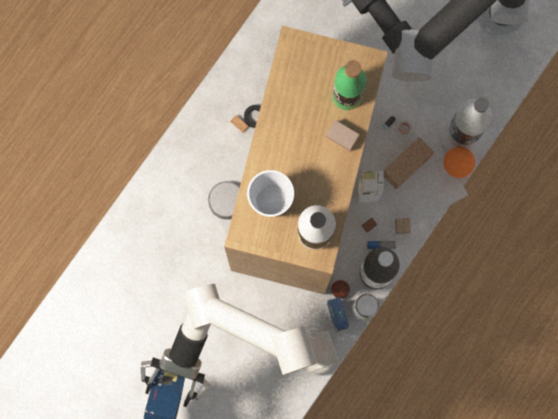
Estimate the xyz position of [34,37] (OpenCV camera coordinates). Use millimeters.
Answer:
(-679, -478, 4096)

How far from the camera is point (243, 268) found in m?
3.235

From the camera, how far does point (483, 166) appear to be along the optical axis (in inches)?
159.41

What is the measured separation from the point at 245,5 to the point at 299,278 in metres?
1.204

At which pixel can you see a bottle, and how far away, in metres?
(379, 268), 3.135 metres

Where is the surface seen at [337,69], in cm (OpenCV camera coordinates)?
(11.8, -28.0, 295.4)

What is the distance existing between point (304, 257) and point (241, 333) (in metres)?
0.203

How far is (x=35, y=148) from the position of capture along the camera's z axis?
13.292 feet

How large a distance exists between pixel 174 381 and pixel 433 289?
1.127 meters

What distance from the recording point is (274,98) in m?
2.945

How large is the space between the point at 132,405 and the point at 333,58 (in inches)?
36.95

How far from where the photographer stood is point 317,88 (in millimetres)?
2948

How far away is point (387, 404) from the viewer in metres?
3.956

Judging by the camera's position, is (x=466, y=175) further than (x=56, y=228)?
No

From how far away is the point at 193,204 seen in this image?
339.2cm

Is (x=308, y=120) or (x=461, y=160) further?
(x=461, y=160)

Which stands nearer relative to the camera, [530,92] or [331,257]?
[331,257]

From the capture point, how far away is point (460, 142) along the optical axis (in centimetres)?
336.2
